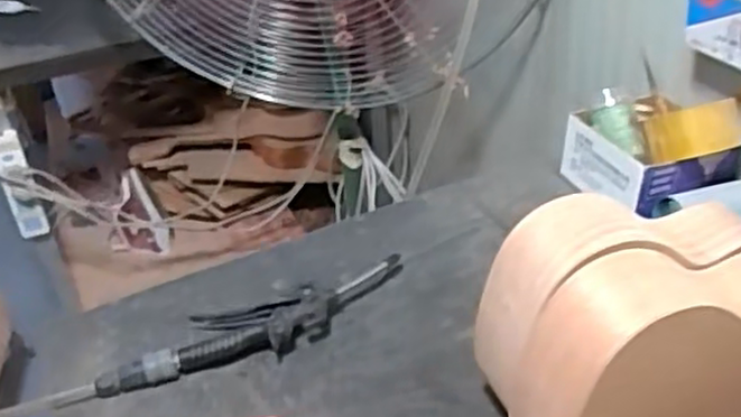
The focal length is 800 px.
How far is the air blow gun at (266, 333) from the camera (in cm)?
81.4
